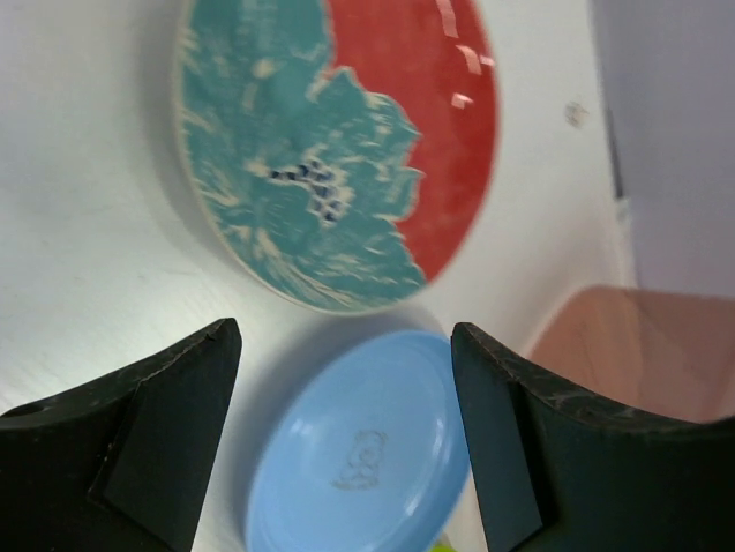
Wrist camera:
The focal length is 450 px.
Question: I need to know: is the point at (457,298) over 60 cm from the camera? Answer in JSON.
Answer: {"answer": false}

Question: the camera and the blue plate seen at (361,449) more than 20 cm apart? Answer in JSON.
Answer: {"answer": true}

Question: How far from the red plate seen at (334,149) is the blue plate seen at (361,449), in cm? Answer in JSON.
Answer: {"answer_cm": 20}

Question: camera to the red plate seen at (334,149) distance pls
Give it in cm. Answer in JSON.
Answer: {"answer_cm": 26}

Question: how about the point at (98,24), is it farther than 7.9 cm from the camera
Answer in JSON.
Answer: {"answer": true}

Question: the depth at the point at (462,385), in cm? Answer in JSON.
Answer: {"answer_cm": 13}

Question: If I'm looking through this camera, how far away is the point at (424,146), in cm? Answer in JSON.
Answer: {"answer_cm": 30}

